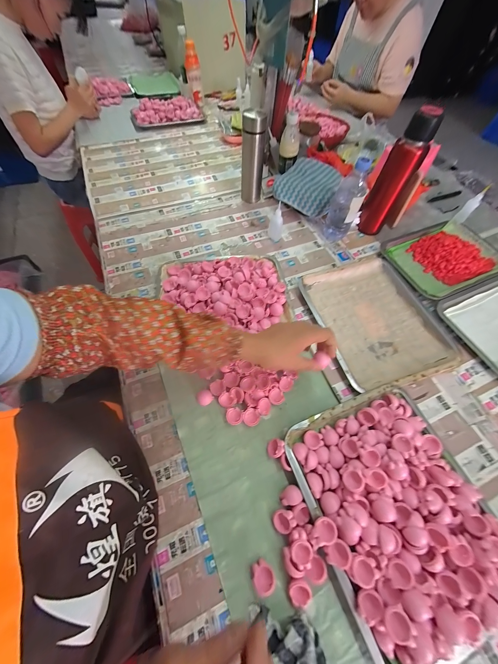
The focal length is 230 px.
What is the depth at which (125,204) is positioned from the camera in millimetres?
700

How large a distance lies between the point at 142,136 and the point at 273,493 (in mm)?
1355

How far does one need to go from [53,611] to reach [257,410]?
0.978 ft

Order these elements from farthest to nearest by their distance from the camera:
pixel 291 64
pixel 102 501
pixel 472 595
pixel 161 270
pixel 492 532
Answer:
pixel 291 64, pixel 161 270, pixel 492 532, pixel 472 595, pixel 102 501

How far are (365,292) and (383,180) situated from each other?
0.961 feet

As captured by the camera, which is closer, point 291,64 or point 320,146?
point 291,64

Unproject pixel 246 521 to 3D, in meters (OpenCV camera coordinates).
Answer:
(-0.003, 0.288, 0.342)

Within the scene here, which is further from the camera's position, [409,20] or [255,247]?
[409,20]

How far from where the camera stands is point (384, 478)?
1.099 feet

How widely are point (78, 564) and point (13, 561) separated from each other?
5.8 centimetres

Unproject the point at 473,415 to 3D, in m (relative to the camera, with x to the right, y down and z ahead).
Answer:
(0.434, 0.162, 0.436)

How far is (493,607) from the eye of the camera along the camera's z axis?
28.2 centimetres

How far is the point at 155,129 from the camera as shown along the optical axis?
1003mm

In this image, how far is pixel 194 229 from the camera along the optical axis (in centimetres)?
66.7

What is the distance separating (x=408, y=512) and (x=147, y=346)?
1.457 feet

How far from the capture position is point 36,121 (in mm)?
807

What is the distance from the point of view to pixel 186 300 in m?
0.494

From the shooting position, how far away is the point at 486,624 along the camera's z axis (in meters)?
0.277

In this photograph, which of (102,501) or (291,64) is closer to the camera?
(102,501)

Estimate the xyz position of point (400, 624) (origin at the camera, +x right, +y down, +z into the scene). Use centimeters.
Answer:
(18.0, 34.8, 26.8)

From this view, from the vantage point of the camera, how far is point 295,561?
0.307m

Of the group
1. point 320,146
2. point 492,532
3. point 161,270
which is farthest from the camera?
point 320,146

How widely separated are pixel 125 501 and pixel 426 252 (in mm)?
851
